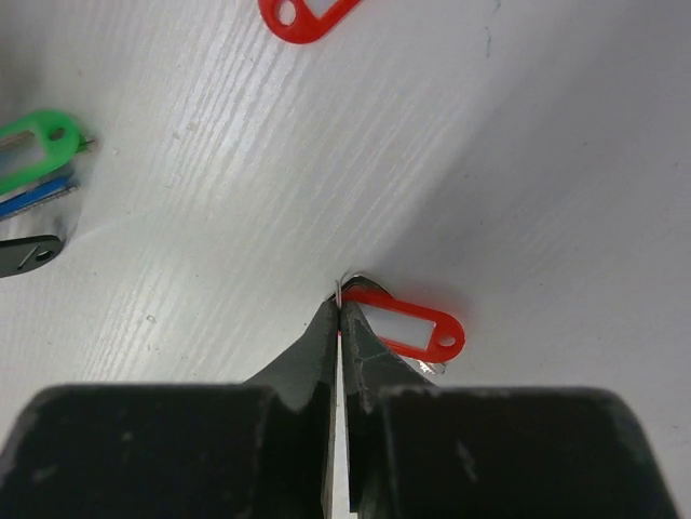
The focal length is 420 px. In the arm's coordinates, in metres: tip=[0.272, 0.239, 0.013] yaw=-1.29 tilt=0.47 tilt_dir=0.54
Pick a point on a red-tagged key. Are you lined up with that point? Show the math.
Red-tagged key: pixel (409, 328)
Spot straight below the gripper: (341, 302)
Offset right in the picture ≈ 0.024 m
Offset up in the picture ≈ -0.009 m
Picture right, in the arm's axes = (cos(yaw), sin(yaw)) = (cos(-1.29), sin(-1.29)) = (0.277, -0.961)
Picture up, in the arm's axes = (-sin(yaw), cos(yaw)) = (0.961, 0.277)
Move = offset right × picture right + offset up × picture up = 0.024 × (0.277, -0.961) + (-0.009) × (0.961, 0.277) = (-0.002, -0.026) m
Target = tip + move = (0.272, 0.239) + (-0.002, -0.026) = (0.270, 0.213) m
Distance to move = √((-0.002)² + (-0.026)²) = 0.026 m
Lined up (within 0.02 m)? 0.026 ≥ 0.02, so no
